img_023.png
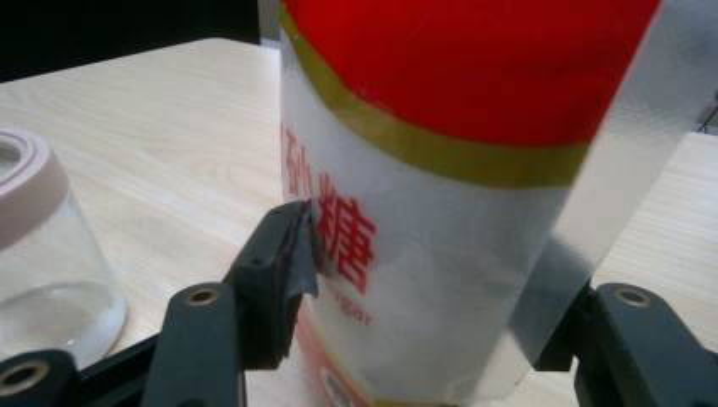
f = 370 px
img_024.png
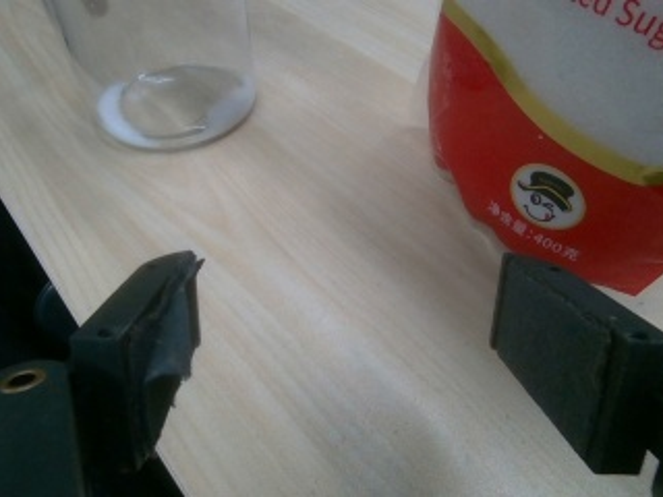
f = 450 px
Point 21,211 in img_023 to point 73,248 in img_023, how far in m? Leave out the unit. 0.030
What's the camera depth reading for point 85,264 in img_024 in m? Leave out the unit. 0.164
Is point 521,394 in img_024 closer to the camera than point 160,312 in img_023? yes
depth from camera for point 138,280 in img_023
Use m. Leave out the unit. 0.208
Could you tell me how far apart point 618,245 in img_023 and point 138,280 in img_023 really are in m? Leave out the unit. 0.302
